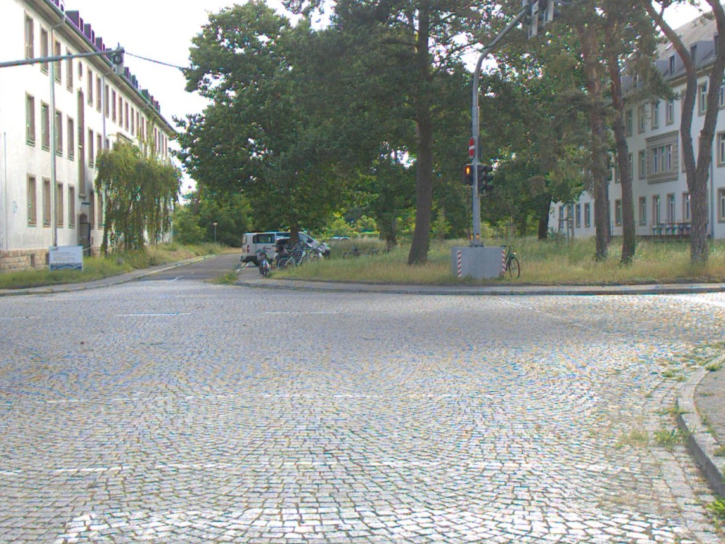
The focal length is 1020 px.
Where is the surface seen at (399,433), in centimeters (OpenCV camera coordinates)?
(28, 119, 794)

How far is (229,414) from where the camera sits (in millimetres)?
8766

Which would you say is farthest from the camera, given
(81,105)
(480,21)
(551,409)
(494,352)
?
(81,105)

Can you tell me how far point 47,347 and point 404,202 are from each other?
61.9m

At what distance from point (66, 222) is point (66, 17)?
10.1 meters

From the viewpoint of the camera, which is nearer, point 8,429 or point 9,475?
point 9,475

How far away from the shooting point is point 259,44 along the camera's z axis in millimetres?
49845

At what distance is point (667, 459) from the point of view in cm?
731

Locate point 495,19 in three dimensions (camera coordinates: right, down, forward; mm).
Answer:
(4023, -7240, 30686)

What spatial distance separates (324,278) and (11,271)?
15.5m

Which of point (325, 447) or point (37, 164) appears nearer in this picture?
point (325, 447)

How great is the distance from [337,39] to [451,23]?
6.32 m

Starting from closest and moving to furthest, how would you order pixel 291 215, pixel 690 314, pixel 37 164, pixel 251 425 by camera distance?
1. pixel 251 425
2. pixel 690 314
3. pixel 37 164
4. pixel 291 215

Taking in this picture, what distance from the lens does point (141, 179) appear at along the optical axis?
59.8 metres

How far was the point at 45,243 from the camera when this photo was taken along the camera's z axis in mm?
48477

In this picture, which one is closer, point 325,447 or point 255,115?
point 325,447

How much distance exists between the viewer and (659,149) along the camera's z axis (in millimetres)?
77641

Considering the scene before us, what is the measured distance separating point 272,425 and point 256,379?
2527 mm

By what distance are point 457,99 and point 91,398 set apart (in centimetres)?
2561

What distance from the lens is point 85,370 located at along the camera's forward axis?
12.1 m

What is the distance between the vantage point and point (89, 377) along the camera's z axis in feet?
37.7

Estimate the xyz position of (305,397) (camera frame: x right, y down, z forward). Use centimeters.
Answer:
(-55, 113, 979)

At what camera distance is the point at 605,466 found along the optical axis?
7.03 meters
